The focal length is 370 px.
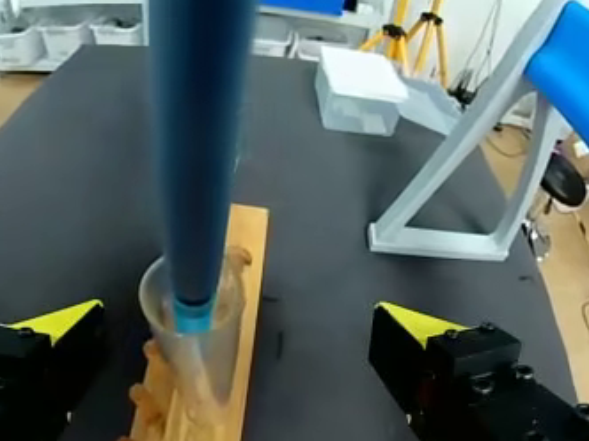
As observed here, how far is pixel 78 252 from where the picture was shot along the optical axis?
0.967 ft

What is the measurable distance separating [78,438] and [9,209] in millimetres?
244

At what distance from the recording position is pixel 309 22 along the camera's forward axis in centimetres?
193.4

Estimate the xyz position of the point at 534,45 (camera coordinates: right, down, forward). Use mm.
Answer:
(170, -111, 197)

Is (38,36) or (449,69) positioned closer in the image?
(38,36)

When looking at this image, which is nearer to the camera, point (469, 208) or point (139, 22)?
point (469, 208)

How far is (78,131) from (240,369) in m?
0.38

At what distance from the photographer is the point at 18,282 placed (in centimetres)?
25.8

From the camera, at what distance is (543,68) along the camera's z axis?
0.629ft

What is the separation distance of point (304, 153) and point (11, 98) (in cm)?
211.3

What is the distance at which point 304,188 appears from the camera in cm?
40.0

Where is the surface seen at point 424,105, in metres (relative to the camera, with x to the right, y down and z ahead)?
(0.208, -0.173, 0.542)

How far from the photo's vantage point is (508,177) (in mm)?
1860

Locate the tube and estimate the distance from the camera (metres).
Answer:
[192,319], 0.077 metres

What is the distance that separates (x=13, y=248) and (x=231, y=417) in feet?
0.87

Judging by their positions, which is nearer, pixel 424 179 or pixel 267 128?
pixel 424 179

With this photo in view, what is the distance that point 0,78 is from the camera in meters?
1.75

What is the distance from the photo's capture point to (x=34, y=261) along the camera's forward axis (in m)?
0.28
